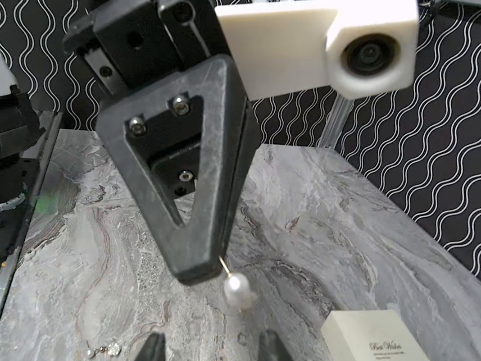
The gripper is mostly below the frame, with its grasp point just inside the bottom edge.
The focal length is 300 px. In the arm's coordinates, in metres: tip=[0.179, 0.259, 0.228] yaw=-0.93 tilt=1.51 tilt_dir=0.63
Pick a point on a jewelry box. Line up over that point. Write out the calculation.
Jewelry box: at (380, 353)
Where the gripper would land: below the picture
Error right in the picture ~ 0.223 m
Error up in the picture ~ 0.140 m
Picture right, in the arm's axes = (cos(yaw), sin(yaw)) = (cos(-0.93), sin(-0.93)) = (0.598, -0.802)
Picture up, in the arm's axes = (-sin(yaw), cos(yaw)) = (0.802, 0.598)
Move = error right * picture right + error up * picture up = 0.223 * (0.598, -0.802) + 0.140 * (0.802, 0.598) = (0.246, -0.095) m
New position = tip + move = (0.179, 0.259) + (0.246, -0.095) = (0.425, 0.164) m
Length of the move = sqrt(0.246**2 + (-0.095)**2) = 0.264 m
Lined up already (within 0.02 m)? 0.264 >= 0.02, so no
